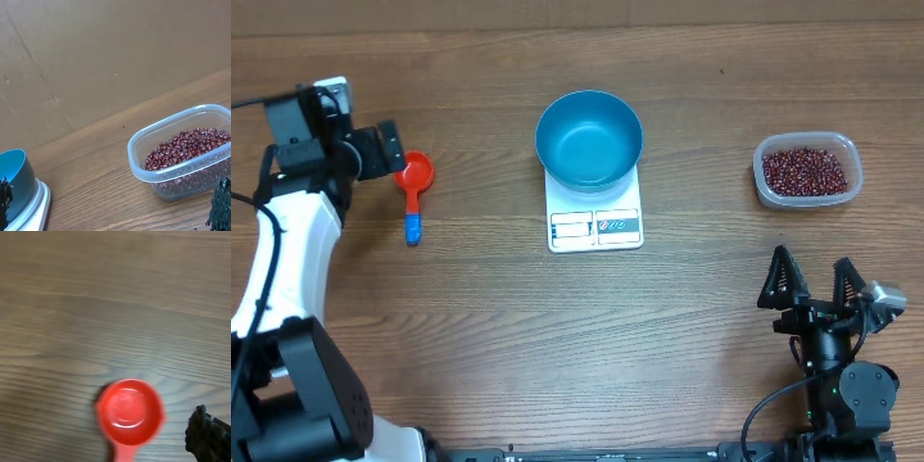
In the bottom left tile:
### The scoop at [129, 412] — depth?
224 mm

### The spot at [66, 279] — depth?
278 mm

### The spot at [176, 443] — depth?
234 mm

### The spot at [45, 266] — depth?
279 mm

